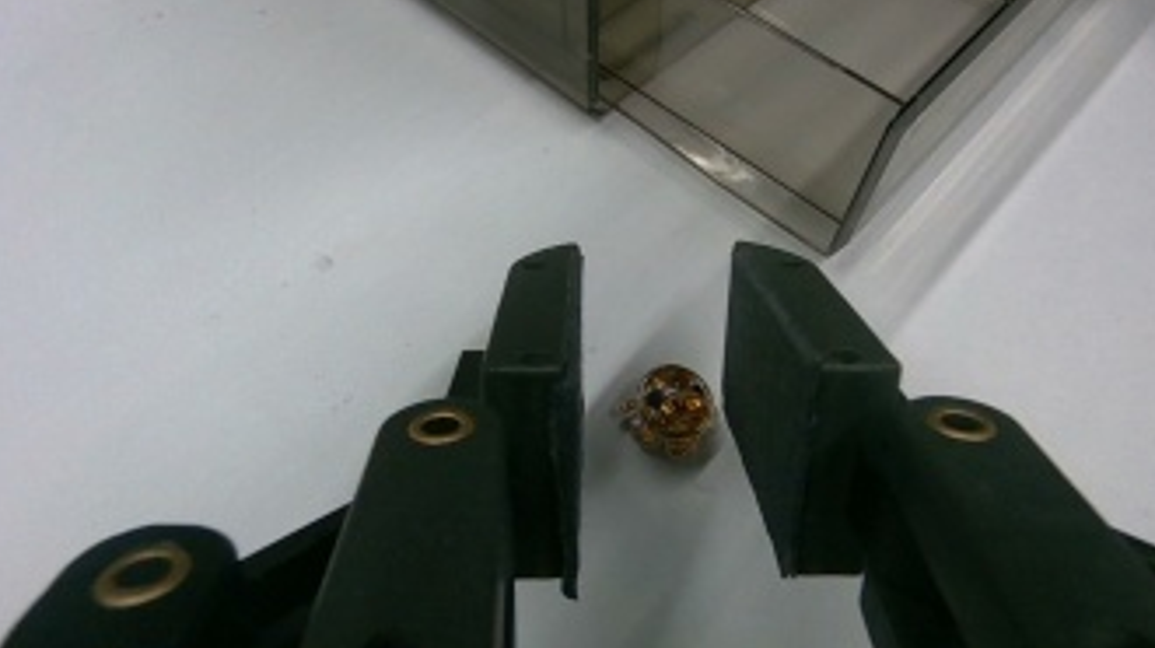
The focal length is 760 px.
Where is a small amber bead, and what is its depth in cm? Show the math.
Location: (670, 408)
Opposite edges: (640, 381), (704, 446)
Size in pixels = √((704 − 640)² + (446 − 381)²) = 91 px
Physical size ≈ 1.3 cm
Distance = focal length × physical size ÷ size in pixels = 760 × 1.3 ÷ 91 = 10.9 cm
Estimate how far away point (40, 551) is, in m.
0.10
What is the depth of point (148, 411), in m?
0.11
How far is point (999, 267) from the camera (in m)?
0.12
